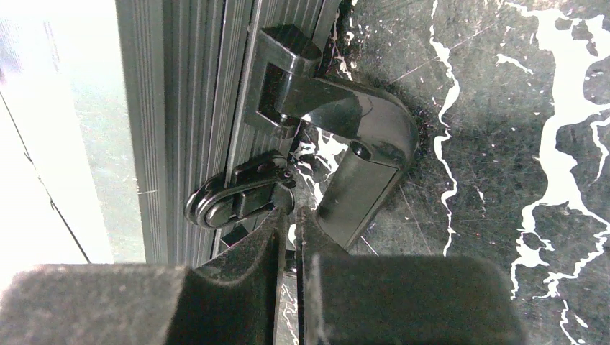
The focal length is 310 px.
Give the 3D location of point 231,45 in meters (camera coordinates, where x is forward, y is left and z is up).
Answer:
(0.094, 0.022, 0.039)

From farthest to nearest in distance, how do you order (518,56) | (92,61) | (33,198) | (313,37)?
1. (33,198)
2. (313,37)
3. (518,56)
4. (92,61)

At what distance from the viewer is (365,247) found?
17.6cm

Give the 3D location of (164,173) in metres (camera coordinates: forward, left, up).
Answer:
(0.110, 0.050, 0.001)

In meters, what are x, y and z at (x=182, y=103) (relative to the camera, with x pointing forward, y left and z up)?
(0.094, 0.037, 0.022)

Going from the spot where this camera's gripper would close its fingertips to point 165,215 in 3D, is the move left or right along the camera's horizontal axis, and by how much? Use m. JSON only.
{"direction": "left", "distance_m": 0.049}

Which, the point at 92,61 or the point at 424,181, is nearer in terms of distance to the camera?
the point at 92,61

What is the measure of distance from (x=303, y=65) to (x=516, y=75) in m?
0.068

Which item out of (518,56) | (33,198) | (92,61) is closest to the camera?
(92,61)

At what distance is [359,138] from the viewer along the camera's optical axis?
0.116 m

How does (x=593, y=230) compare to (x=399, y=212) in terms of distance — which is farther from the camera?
(x=399, y=212)

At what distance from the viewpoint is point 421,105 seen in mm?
124

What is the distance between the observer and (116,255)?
13.8cm

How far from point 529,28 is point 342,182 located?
0.272ft

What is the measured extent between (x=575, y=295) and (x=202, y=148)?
0.147 meters

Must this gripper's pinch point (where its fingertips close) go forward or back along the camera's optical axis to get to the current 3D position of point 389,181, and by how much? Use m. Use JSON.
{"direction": "back", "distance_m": 0.019}

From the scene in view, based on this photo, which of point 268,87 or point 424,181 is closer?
point 268,87

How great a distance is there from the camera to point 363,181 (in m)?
0.132

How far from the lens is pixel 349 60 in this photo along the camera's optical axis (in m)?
0.137

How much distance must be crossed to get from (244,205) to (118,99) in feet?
0.246

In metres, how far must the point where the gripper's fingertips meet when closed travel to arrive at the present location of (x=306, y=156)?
0.042

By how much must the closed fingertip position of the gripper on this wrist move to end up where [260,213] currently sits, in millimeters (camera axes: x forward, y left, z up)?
(10, 15, -2)

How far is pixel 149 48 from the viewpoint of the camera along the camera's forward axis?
2.98 inches

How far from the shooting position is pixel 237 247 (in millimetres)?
93

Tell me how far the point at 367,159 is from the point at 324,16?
57 mm

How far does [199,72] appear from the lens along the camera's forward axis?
9.2 cm

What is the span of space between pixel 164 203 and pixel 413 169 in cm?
10.4
